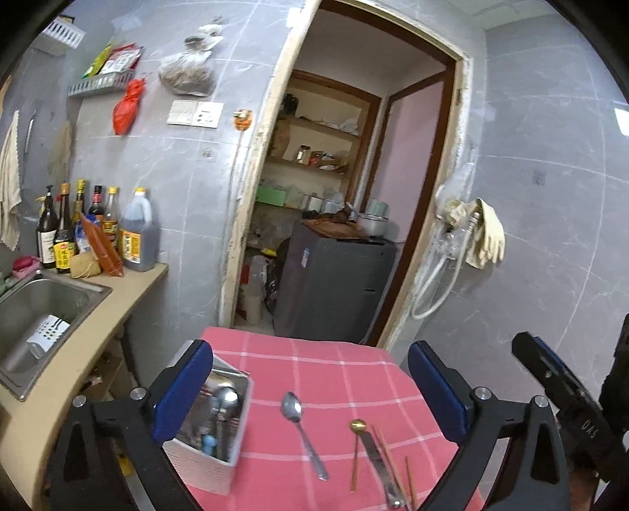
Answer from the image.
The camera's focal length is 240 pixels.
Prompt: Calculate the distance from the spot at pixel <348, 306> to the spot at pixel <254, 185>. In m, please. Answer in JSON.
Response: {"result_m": 0.902}

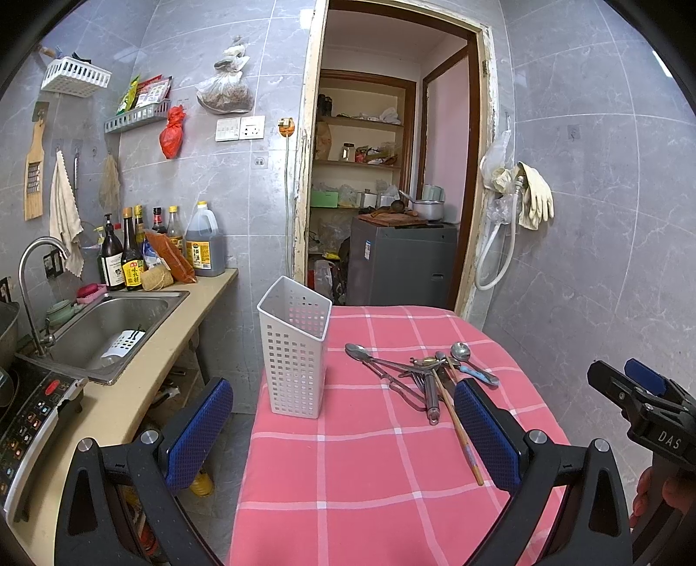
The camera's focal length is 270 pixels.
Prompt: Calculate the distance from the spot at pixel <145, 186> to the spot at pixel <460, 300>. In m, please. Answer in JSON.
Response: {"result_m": 1.400}

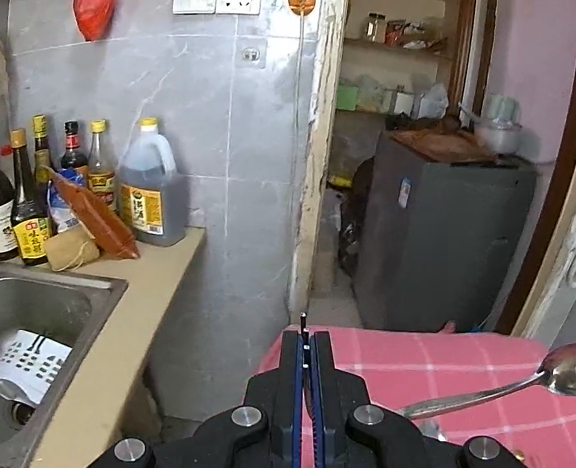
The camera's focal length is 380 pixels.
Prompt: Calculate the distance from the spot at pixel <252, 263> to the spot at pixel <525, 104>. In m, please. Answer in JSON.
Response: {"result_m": 1.269}

